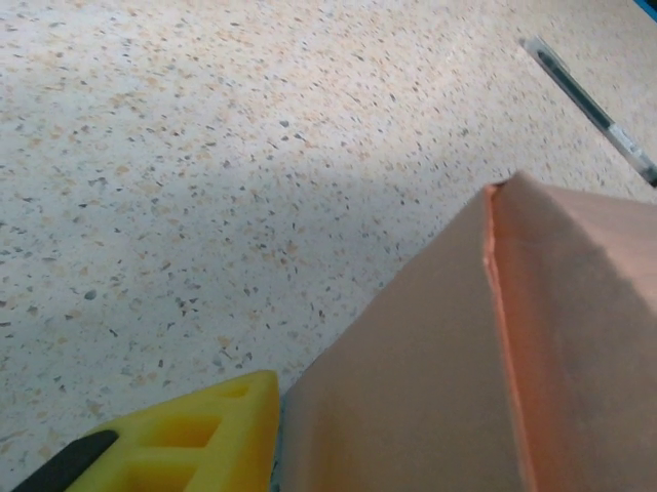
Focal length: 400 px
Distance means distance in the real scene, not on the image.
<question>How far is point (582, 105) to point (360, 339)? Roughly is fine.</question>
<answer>about 29 cm</answer>
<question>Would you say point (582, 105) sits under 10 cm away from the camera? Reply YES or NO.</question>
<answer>NO</answer>
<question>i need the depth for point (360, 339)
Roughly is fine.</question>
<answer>about 9 cm</answer>
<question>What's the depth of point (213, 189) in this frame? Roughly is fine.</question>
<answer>about 16 cm</answer>
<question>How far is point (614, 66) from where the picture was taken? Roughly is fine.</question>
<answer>about 35 cm</answer>
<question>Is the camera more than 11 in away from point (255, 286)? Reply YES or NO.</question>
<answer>NO</answer>
